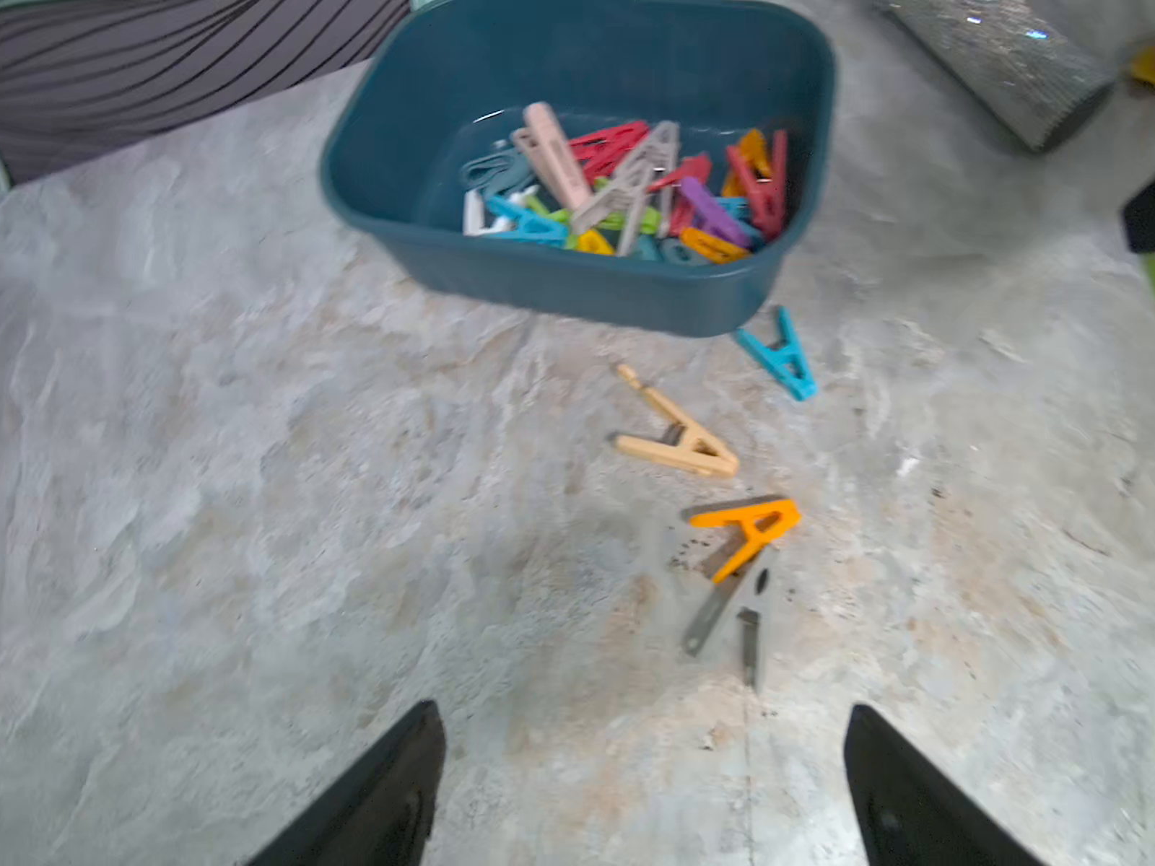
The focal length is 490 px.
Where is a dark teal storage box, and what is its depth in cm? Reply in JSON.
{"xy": [721, 67], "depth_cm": 27.9}
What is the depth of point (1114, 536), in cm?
20.9
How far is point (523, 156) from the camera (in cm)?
29.4
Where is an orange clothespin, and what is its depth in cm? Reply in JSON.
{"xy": [764, 521], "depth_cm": 22.4}
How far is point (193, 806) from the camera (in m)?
0.209
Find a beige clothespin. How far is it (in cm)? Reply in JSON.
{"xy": [697, 452], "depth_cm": 23.6}
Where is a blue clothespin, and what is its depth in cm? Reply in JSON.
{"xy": [784, 359], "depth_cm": 24.5}
